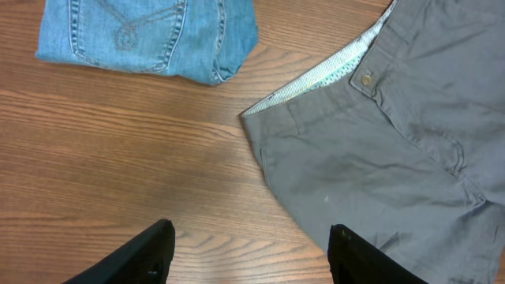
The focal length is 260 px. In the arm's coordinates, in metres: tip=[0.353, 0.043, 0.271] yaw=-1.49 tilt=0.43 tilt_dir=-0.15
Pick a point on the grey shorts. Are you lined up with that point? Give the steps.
Grey shorts: pixel (375, 134)
Spot straight below the gripper: (232, 158)
Error right in the picture ≈ 0.220 m
Error up in the picture ≈ 0.036 m
Picture right, in the arm's axes = (cos(yaw), sin(yaw)) = (cos(-1.49), sin(-1.49)) = (0.081, -0.997)
Picture up, in the arm's axes = (-sin(yaw), cos(yaw)) = (0.997, 0.081)
Move = error right * picture right + error up * picture up = 0.220 * (0.081, -0.997) + 0.036 * (0.997, 0.081) = (0.054, -0.216) m
Goal = tip + move = (0.353, 0.043) + (0.054, -0.216) = (0.407, -0.173) m
Distance to move = sqrt(0.054^2 + (-0.216)^2) = 0.223 m
Lined up (within 0.02 m)? 0.223 >= 0.02, so no
